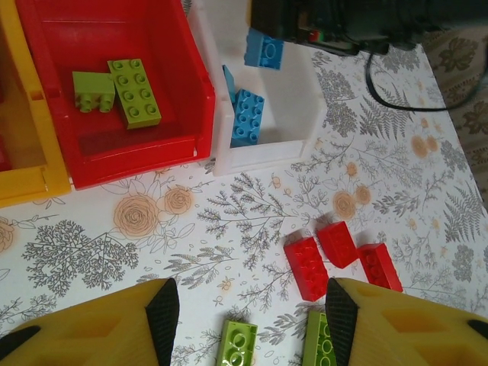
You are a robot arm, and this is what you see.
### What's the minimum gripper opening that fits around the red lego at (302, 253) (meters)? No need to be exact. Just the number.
0.03

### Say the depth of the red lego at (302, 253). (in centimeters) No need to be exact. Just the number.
32

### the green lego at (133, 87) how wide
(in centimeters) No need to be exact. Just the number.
3

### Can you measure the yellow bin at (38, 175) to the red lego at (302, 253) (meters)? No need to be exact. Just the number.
0.25

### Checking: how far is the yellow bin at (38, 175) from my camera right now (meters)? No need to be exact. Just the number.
0.21

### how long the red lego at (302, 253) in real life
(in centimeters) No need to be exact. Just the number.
6

